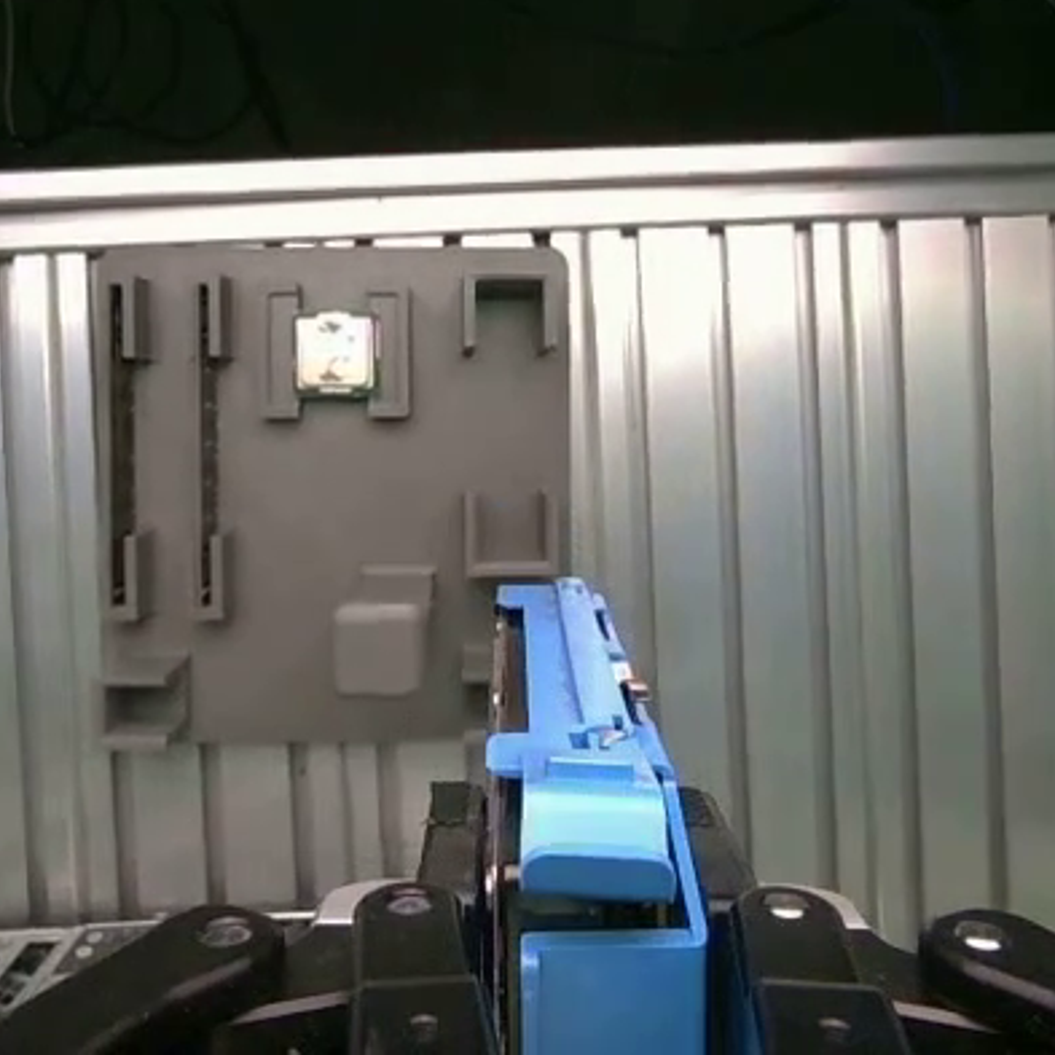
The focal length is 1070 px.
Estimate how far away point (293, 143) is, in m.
1.292
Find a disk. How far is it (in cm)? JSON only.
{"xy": [573, 710], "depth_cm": 16.8}
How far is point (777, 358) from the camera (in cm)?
47.9
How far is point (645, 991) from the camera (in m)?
0.115
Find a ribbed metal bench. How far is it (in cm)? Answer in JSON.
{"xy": [994, 570], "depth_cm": 48.3}
